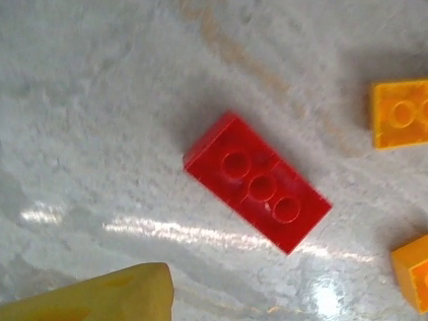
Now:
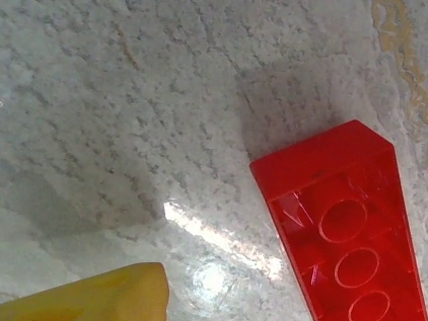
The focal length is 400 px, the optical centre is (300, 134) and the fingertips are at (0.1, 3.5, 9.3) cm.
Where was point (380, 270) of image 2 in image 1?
[279, 184]
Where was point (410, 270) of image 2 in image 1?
[297, 178]
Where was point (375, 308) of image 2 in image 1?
[292, 208]
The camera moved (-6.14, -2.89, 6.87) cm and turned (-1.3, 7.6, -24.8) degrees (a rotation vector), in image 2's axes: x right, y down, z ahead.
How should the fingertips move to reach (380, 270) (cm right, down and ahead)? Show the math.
Same point in image 1: (279, 184)
Lens distortion: small
Corrected for the turn = (279, 184) rotated by (1.3, -7.6, 24.8) degrees = (209, 151)
Shift in x = 209 - 380 = -171 px
Pixels from centre = 209 - 300 = -91 px
Depth = (focal length * move right - pixels from centre * move ahead) / shift = (400 * (-6.14) - (-91) * 6.87) / (-171) = (-2456 - (-625.17)) / (-171) = -1830.83 / (-171) = 10.7 cm
Right of the camera = (x - centre x) * depth / focal length = (380 - 300) * 10.7 / 400 = 2.1 cm
Down from the camera = (y - centre y) * depth / focal length = (270 - 134) * 10.7 / 400 = 3.6 cm
From the fingertips = (right, down, depth) - fingertips = (2.1, 3.6, 10.7) - (0.1, 3.5, 9.3) = (2.0, 0.1, 1.4) cm
Between the fingers? maybe
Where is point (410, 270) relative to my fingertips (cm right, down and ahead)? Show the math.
Same point in image 1: (297, 178)
Lens distortion: small
Corrected for the turn = (297, 178) rotated by (1.3, -7.6, 24.8) degrees = (229, 153)
Shift in x = 229 - 410 = -181 px
Pixels from centre = 229 - 300 = -71 px
Depth = (focal length * move right - pixels from centre * move ahead) / shift = (400 * (-6.14) - (-71) * 6.87) / (-181) = (-2456 - (-487.77)) / (-181) = -1968.23 / (-181) = 10.9 cm
Right of the camera = (x - centre x) * depth / focal length = (410 - 300) * 10.9 / 400 = 3.0 cm
Down from the camera = (y - centre y) * depth / focal length = (270 - 134) * 10.9 / 400 = 3.7 cm
From the fingertips = (right, down, depth) - fingertips = (3.0, 3.7, 10.9) - (0.1, 3.5, 9.3) = (2.9, 0.2, 1.6) cm
Between the fingers? maybe
